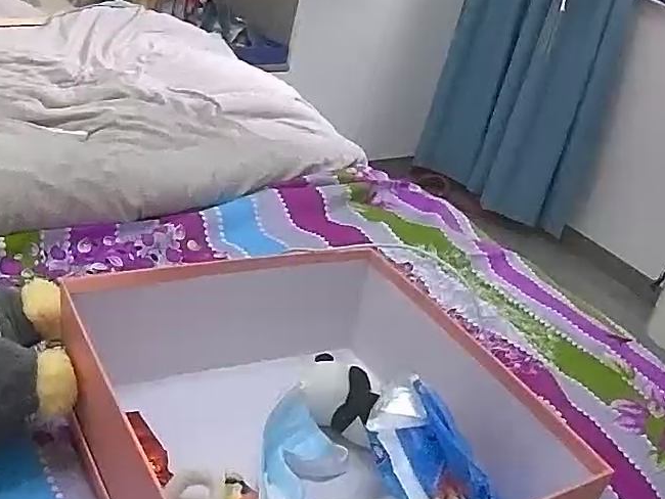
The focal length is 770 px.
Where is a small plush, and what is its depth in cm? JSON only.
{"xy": [337, 388], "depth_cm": 66.4}
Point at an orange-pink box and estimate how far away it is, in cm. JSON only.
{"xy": [201, 351], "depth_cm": 71.3}
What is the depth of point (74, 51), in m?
1.26
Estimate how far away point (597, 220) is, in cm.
248.1
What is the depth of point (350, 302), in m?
0.76
